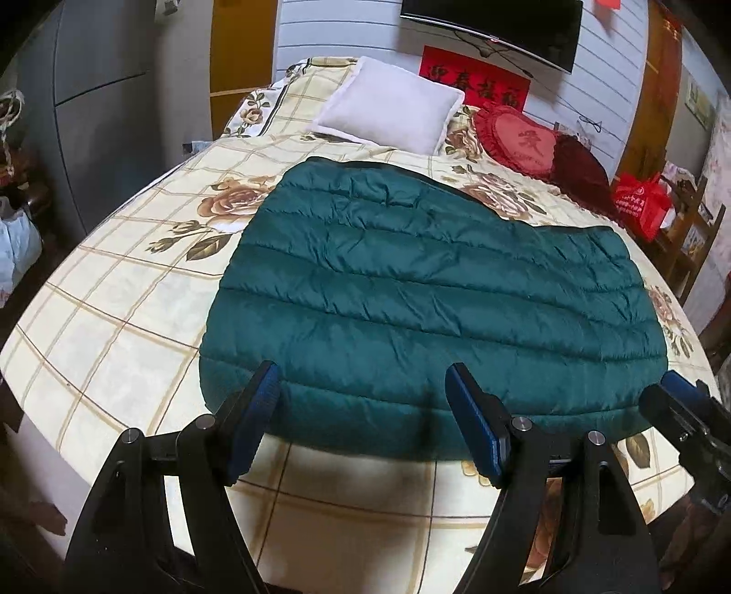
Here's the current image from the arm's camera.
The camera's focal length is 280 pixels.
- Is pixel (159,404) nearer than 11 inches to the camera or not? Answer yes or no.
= yes
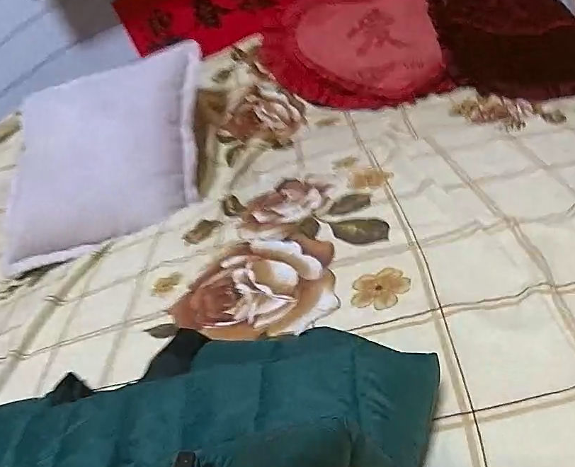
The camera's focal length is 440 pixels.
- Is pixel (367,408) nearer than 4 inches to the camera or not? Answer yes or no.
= no
